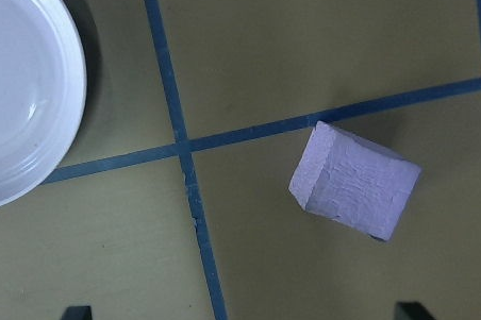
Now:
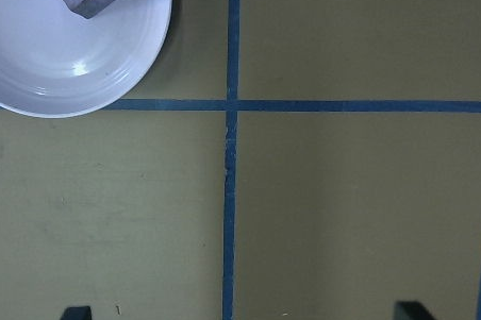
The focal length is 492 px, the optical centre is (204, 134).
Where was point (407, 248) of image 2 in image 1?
[416, 260]
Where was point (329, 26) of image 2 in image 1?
[271, 36]
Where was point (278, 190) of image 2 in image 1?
[257, 229]
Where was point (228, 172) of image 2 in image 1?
[197, 222]
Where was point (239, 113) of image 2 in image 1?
[194, 154]
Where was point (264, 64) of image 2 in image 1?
[208, 94]
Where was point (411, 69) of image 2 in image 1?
[375, 63]
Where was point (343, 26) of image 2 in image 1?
[286, 32]
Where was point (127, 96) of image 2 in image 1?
[63, 163]
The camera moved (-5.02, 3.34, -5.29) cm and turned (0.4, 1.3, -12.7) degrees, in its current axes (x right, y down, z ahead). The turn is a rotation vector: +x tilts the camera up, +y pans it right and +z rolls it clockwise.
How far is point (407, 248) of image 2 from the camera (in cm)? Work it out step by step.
Same point in image 1: (416, 260)
Lens distortion: small
Without the rotation = (416, 260) rotated by (-0.4, -1.3, 12.7) degrees = (371, 305)
Parallax in y = 305 - 248 = 57 px
Pixels from centre = 305 - 134 = 171 px
Depth = (focal length · move down - pixels from centre · move ahead) / parallax = (492 · 3.34 - 171 · (-5.29)) / 57 = (1643.28 - (-904.59)) / 57 = 2547.87 / 57 = 44.7 cm
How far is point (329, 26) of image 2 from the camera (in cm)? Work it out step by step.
Same point in image 1: (271, 36)
Lens distortion: small
Without the rotation = (271, 36) rotated by (-0.4, -1.3, 12.7) degrees = (279, 56)
Parallax in x = 279 - 329 = -50 px
Pixels from centre = 279 - 204 = 75 px
Depth = (focal length · move right - pixels from centre · move ahead) / parallax = (492 · (-5.02) - 75 · (-5.29)) / (-50) = (-2469.84 - (-396.75)) / (-50) = -2073.09 / (-50) = 41.5 cm
